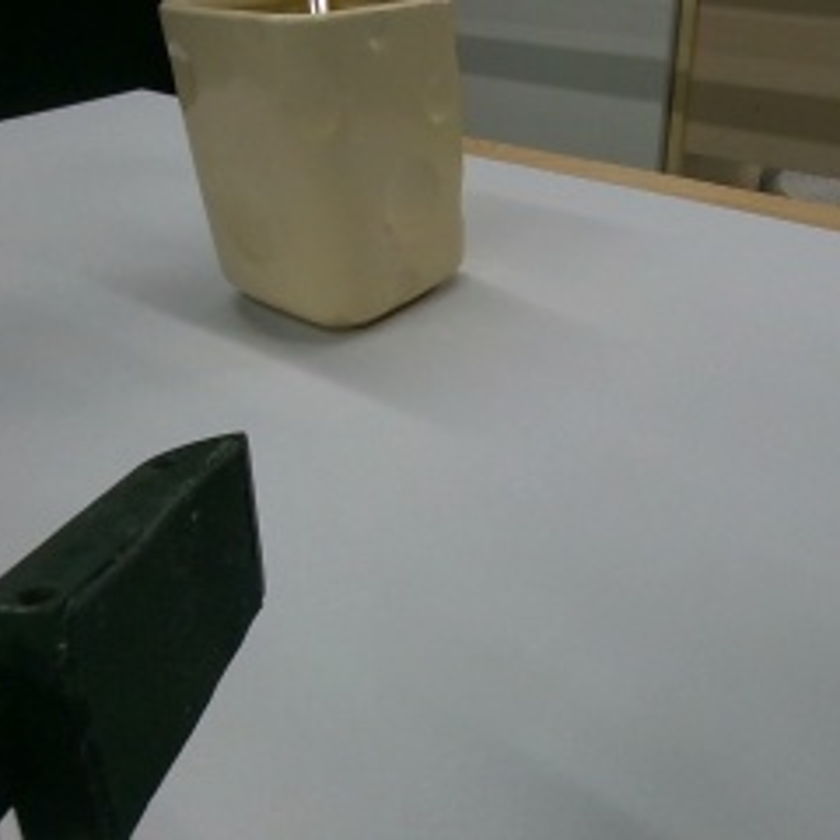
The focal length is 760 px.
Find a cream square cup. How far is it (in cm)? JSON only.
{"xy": [316, 92], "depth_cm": 23.6}
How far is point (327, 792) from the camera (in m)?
0.145
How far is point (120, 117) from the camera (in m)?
0.565
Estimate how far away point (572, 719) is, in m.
0.157
